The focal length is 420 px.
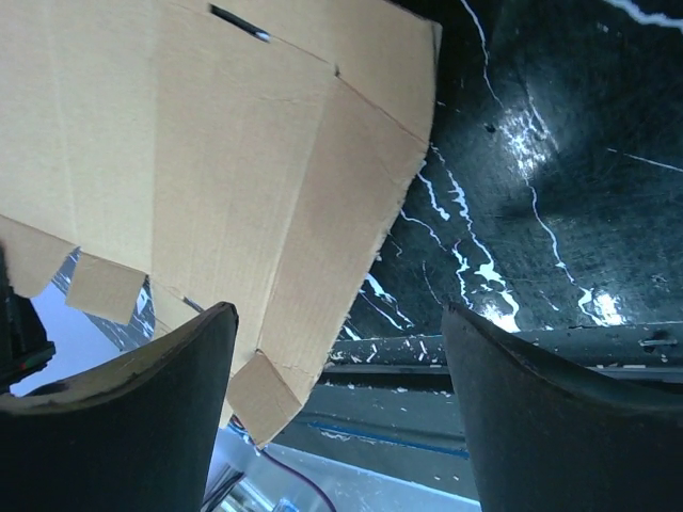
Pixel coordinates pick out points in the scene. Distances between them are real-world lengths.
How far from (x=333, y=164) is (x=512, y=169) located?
67mm

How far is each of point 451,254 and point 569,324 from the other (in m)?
0.05

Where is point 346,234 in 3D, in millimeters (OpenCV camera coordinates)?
(0, -11, 176)

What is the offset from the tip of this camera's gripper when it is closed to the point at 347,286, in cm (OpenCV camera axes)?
(0.2, -0.8, 3.7)

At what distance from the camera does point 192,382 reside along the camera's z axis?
0.10 m

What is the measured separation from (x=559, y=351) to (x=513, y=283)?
0.167ft

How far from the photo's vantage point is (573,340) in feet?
0.59

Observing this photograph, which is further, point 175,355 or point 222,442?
point 222,442

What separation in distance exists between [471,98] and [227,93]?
10.5 cm

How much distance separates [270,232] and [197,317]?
0.282 feet

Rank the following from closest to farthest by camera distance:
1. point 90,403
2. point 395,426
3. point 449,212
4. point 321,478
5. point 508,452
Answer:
point 90,403 < point 508,452 < point 449,212 < point 395,426 < point 321,478

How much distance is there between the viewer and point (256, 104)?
176 mm

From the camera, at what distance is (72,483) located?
2.42 inches

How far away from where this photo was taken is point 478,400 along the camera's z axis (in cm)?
11.1

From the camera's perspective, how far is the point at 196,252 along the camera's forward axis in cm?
24.4

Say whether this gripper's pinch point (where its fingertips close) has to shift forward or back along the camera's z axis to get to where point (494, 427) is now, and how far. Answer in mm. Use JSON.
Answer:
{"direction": "back", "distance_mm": 50}

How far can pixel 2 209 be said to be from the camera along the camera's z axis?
26.7 cm

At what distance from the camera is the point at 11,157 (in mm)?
239

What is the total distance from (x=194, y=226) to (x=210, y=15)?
0.11m

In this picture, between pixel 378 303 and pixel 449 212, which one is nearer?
pixel 449 212

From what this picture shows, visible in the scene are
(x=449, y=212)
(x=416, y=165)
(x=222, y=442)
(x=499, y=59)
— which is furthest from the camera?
(x=222, y=442)

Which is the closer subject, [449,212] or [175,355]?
[175,355]

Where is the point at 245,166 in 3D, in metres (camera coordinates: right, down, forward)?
(-0.046, -0.044, 0.195)

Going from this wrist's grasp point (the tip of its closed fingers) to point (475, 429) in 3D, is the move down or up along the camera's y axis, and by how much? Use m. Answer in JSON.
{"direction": "down", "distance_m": 0.027}

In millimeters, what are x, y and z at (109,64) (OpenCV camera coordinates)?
(-112, -93, 197)

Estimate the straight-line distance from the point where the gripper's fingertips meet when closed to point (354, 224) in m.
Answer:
0.04

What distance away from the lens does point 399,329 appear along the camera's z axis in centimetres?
23.3
